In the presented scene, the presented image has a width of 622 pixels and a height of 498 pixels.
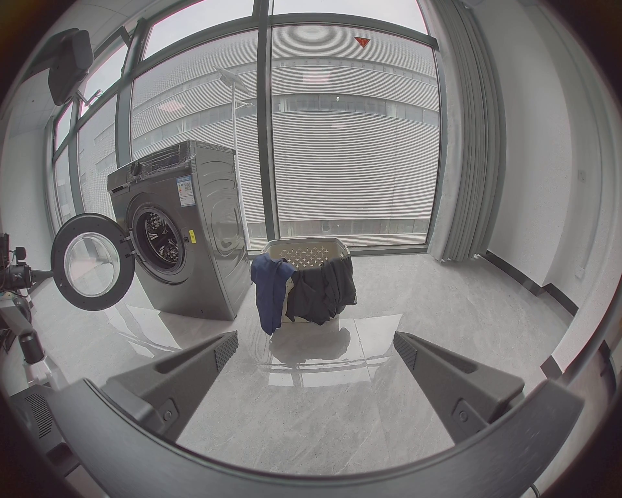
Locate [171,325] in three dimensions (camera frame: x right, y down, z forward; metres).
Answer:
(-0.780, 0.429, 0.717)

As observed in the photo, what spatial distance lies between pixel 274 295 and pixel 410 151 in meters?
1.48

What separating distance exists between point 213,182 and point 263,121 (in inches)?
25.41

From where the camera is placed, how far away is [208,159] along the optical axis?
0.57 m

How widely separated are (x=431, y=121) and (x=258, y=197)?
1.62 m

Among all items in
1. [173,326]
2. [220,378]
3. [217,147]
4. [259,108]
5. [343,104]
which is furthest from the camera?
[343,104]

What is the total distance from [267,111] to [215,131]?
1.489 ft

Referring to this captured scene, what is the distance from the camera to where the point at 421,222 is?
142.4 cm

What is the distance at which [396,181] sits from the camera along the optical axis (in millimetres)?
1264

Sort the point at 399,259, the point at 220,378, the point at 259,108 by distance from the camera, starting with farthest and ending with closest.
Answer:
the point at 399,259
the point at 259,108
the point at 220,378

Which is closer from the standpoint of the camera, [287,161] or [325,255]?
[325,255]

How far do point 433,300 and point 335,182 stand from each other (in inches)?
42.65

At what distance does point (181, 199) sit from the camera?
0.51 meters

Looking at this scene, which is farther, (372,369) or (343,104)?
(343,104)

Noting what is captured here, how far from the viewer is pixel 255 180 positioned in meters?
1.20

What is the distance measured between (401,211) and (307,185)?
85.5 centimetres

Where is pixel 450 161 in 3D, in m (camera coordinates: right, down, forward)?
(1.057, -0.662, 0.969)

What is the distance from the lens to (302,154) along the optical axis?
3.835ft

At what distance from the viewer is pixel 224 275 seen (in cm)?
72.2

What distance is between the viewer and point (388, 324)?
0.75 m

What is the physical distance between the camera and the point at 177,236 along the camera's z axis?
0.58 meters

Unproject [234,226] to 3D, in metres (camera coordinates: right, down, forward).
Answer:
(-0.410, -0.119, 0.838)

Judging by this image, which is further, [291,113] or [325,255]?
[291,113]
